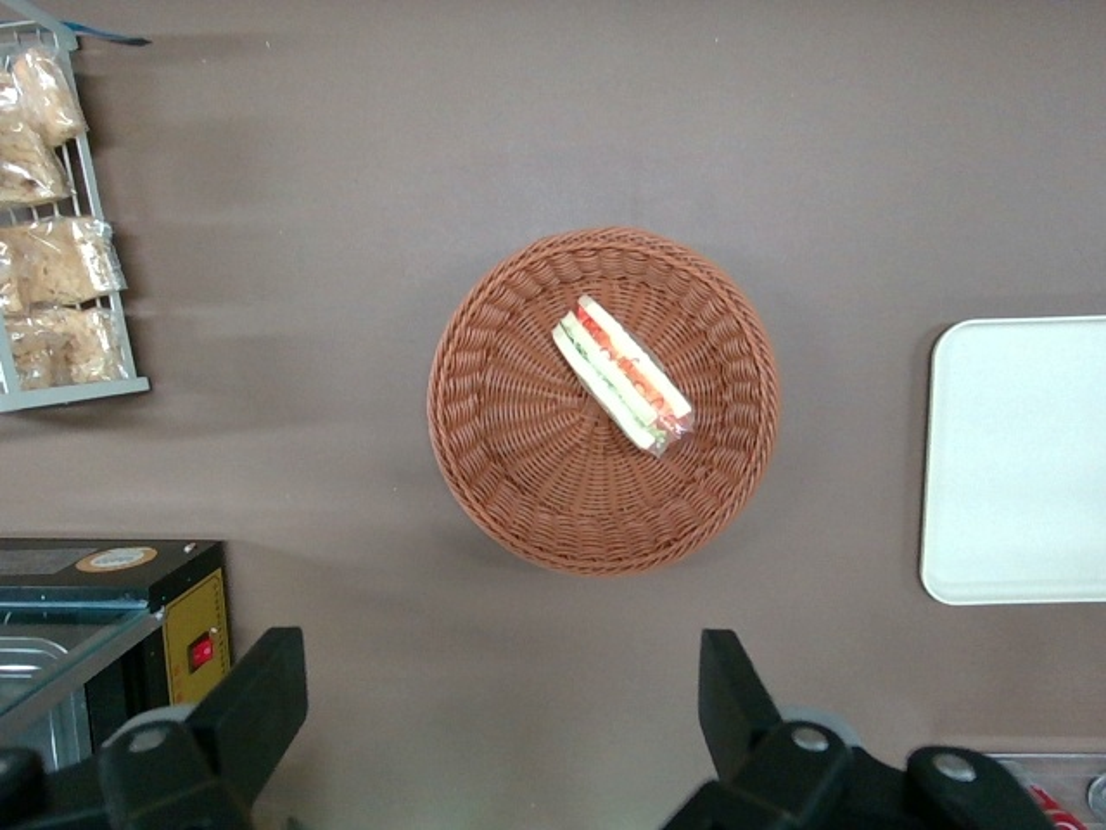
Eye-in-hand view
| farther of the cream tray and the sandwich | the cream tray |
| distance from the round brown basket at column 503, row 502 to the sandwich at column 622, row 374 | 173 millimeters |
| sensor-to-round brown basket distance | 602 millimeters |
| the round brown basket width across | 290 millimeters |
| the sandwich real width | 53 millimeters |
